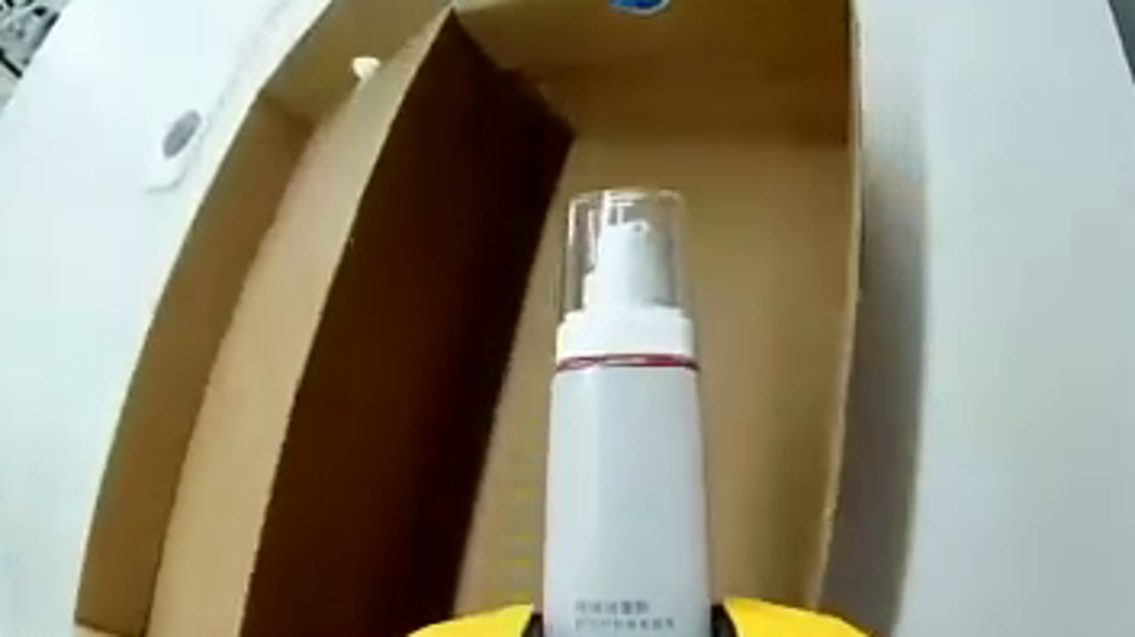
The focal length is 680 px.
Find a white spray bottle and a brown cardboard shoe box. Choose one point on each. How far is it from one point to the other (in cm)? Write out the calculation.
White spray bottle: at (625, 500), depth ≈ 10.6 cm
Brown cardboard shoe box: at (326, 461), depth ≈ 19.5 cm
Offset across the image ≈ 9.7 cm
Depth offset = 19.5 - 10.6 = 8.9 cm
Total distance = √(offset across the image² + depth offset²) = √(9.7² + 8.9²) = 13.2 cm
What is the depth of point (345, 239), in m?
0.20
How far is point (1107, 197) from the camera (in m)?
0.24
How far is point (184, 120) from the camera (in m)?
0.42
